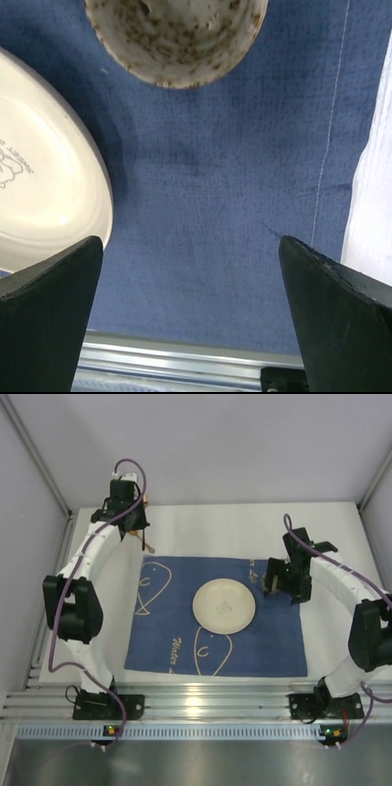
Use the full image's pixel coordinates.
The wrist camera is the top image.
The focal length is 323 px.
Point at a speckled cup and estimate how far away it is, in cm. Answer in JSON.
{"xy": [174, 39], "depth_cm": 16.0}
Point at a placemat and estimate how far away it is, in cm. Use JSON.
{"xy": [214, 186], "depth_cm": 20.9}
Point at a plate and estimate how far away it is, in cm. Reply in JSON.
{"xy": [8, 186], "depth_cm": 24.8}
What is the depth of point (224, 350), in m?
0.348
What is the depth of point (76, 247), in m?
0.122
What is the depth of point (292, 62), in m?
0.155
